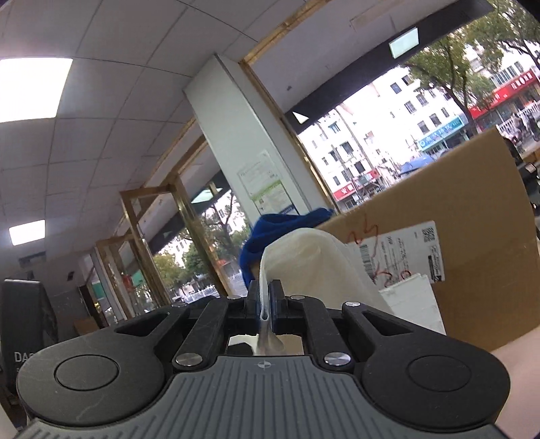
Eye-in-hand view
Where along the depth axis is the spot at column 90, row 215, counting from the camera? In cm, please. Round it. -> 313 cm
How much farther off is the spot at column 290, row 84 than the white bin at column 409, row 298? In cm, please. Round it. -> 271 cm
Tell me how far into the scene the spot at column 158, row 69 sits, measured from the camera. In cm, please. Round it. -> 163 cm
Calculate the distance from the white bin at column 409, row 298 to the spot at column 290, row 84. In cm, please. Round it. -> 333 cm
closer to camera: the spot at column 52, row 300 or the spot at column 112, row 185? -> the spot at column 112, row 185
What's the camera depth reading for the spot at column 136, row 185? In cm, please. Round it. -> 320 cm
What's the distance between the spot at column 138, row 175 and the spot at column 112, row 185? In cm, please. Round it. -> 37 cm
